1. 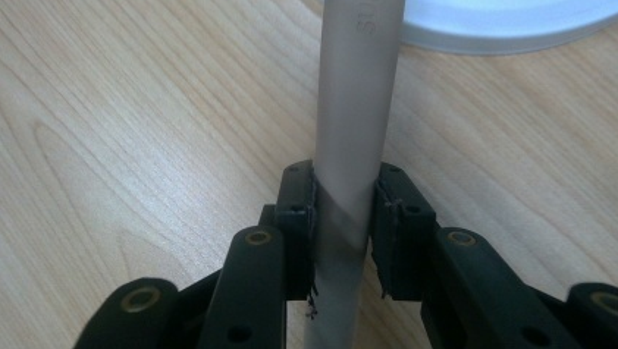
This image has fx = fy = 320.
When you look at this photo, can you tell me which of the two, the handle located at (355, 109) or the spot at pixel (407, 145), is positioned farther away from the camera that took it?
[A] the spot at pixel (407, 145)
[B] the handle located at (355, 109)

A

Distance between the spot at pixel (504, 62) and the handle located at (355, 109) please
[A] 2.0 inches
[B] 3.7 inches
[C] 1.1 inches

B

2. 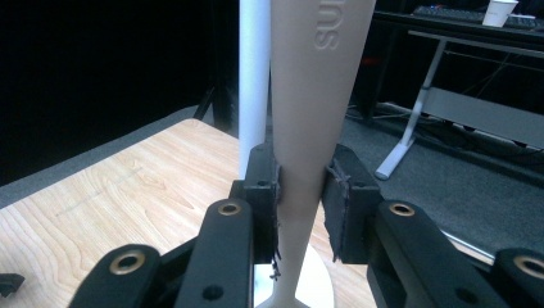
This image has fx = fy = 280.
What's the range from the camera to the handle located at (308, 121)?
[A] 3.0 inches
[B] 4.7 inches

A

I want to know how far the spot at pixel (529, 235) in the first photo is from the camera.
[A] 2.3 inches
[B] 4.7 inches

B

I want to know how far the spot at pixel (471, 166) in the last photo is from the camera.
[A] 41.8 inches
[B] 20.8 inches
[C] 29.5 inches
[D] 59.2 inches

D

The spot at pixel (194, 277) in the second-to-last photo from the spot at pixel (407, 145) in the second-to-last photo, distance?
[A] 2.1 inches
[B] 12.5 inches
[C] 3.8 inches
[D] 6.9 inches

C

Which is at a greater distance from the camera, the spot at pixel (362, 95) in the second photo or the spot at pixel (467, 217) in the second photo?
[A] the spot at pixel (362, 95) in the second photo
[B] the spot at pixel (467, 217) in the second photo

A

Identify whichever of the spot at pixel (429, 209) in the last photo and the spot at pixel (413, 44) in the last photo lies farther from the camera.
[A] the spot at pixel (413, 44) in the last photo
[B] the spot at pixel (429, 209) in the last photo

A

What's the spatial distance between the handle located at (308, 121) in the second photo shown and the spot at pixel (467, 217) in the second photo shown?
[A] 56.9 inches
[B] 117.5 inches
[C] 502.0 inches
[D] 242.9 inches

A

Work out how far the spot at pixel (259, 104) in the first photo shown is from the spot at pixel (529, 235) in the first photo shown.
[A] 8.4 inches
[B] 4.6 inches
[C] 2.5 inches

B

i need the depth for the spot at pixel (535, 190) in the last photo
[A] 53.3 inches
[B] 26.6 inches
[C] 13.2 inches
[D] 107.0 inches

A

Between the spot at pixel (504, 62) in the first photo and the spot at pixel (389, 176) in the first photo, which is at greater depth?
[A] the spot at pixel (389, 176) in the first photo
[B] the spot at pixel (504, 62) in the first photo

B

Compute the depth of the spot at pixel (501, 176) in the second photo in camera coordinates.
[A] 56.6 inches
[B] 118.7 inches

A

